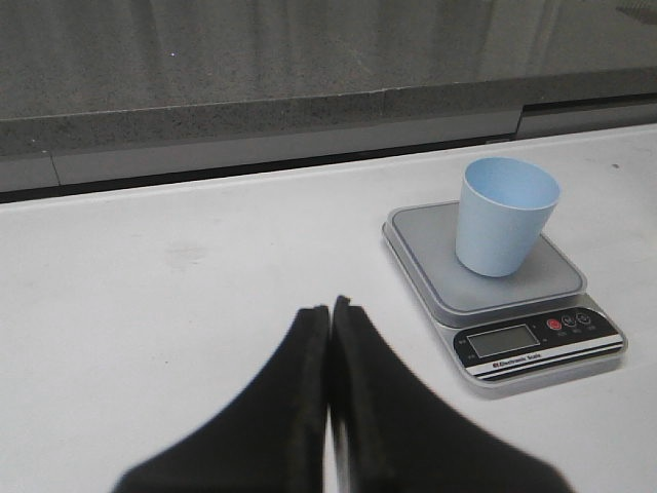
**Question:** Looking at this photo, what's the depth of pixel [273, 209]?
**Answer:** 561 millimeters

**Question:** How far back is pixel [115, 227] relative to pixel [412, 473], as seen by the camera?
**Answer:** 467 millimeters

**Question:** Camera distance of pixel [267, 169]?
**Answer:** 631 millimeters

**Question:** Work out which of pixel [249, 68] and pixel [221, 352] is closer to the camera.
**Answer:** Pixel [221, 352]

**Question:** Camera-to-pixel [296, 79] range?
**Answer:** 611 millimeters

